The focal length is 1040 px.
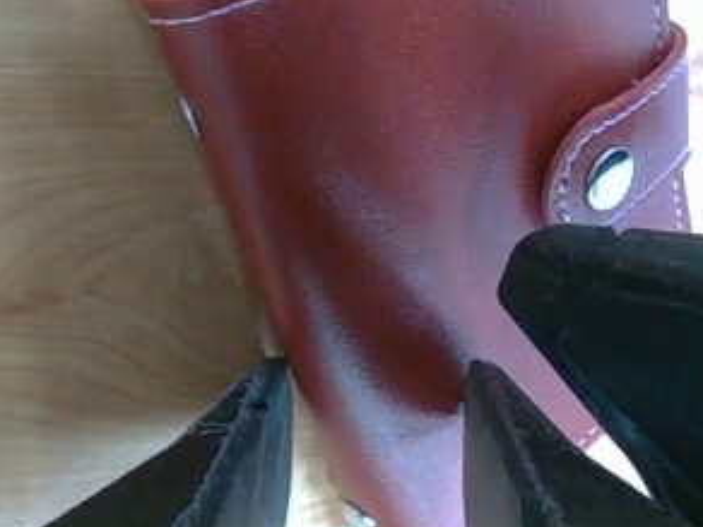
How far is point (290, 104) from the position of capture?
0.122 m

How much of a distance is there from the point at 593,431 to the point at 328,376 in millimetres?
54

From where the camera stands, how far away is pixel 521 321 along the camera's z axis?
128 millimetres

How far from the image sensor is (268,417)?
119mm

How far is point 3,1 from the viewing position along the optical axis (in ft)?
0.362

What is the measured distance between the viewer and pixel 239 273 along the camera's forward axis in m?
0.142

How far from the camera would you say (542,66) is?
0.141 meters

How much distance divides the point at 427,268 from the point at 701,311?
47 millimetres

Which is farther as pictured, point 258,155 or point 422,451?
point 422,451

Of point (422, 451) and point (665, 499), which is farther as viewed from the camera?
point (422, 451)

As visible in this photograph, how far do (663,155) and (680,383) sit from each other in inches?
2.21

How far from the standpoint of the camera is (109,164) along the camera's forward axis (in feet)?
0.409

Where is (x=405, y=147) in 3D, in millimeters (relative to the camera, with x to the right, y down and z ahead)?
(7, -15, 133)

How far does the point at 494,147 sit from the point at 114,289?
0.053 metres

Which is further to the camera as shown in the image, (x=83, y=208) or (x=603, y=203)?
(x=603, y=203)

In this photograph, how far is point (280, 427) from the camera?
129mm

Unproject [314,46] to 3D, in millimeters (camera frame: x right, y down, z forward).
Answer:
(-4, -25, 121)

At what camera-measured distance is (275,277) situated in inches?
5.30

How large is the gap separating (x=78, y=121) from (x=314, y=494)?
0.245 ft

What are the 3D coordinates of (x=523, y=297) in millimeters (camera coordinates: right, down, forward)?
(21, 4, 125)
